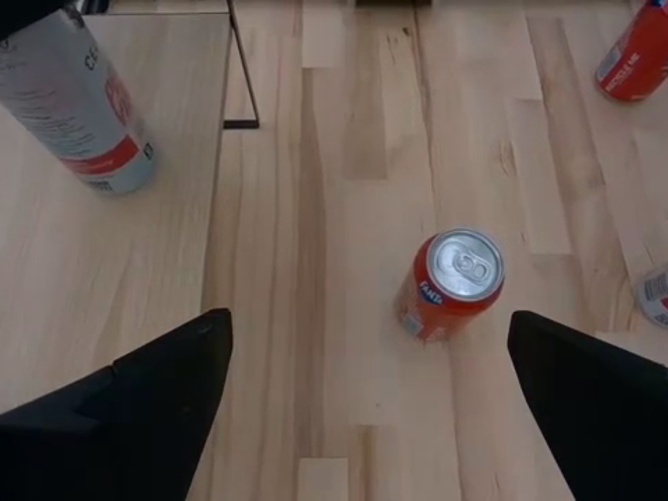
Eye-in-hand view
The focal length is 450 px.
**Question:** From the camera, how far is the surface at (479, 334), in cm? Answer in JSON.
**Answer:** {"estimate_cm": 41.7}

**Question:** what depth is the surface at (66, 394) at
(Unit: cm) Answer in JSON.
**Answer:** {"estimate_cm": 6.4}

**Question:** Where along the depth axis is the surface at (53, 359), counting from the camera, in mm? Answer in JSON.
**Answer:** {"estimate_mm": 265}

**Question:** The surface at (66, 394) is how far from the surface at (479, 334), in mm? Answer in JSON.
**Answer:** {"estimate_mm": 398}

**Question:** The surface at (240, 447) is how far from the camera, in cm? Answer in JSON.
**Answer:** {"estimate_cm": 38.1}

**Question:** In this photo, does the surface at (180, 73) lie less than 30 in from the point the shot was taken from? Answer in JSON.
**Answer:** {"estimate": true}

